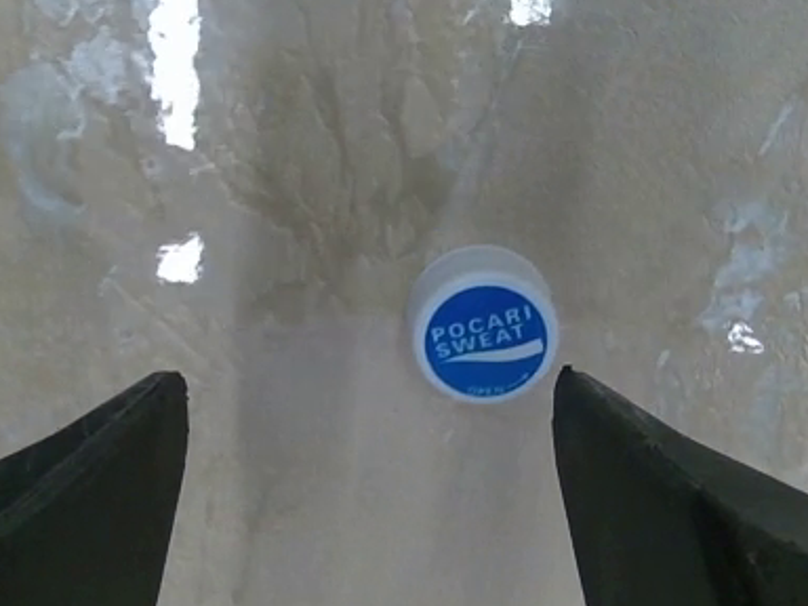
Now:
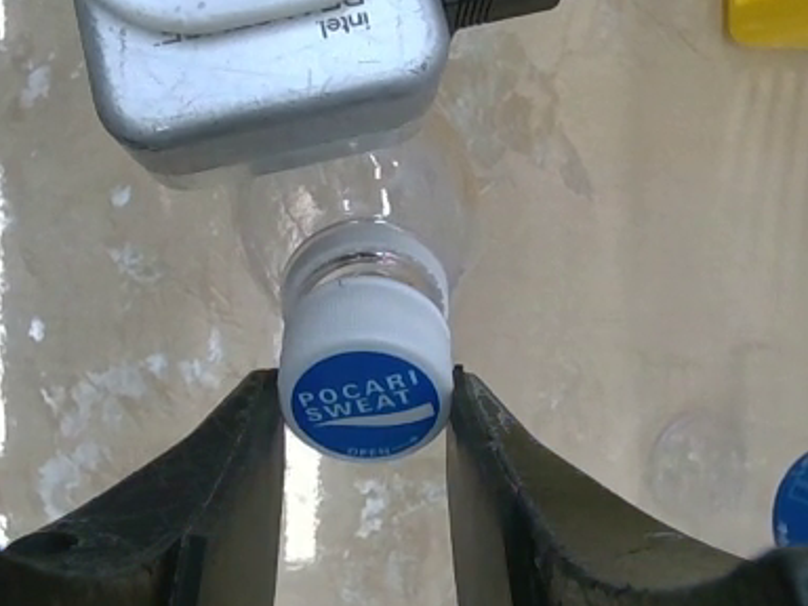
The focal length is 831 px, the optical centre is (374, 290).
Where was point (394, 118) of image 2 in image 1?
moved
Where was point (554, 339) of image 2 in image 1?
out of view
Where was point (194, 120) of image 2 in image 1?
moved
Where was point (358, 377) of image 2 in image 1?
moved
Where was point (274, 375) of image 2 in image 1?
on the gripper
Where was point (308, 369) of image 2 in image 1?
moved
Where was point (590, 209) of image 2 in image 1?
out of view
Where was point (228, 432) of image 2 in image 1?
on the gripper
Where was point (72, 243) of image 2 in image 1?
out of view
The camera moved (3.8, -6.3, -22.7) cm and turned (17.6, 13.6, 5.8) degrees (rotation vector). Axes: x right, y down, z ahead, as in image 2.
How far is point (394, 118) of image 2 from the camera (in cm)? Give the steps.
In image 1: it moved, so can't triangulate
Estimated depth ≈ 10.4 cm
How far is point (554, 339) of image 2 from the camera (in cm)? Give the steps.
In image 1: out of view, so can't triangulate
Estimated depth ≈ 42.4 cm
